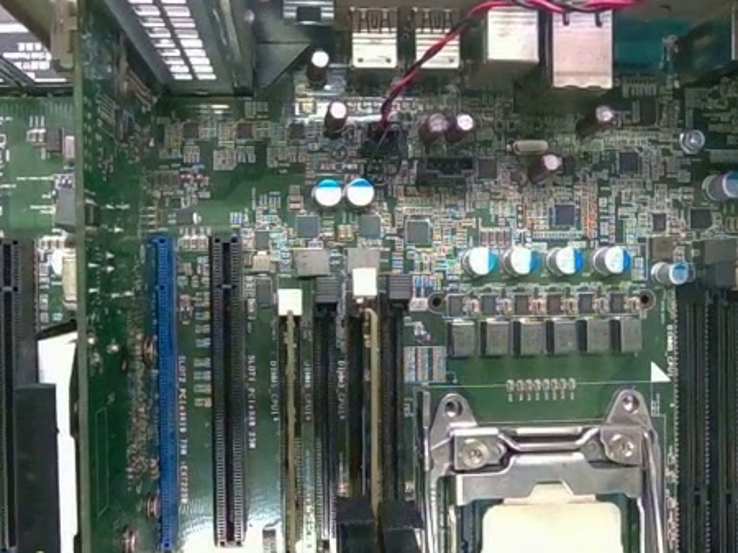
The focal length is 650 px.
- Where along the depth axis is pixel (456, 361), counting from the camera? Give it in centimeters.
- Depth: 20.1cm.
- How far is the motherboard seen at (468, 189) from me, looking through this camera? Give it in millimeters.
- Roughly 202mm from the viewpoint.
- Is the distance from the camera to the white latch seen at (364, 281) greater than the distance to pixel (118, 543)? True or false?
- true
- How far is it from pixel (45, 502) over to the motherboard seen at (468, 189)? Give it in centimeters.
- Best guess: 14.2cm.
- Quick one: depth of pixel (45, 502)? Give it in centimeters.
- It's 12.0cm away.
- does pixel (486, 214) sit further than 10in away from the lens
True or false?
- false
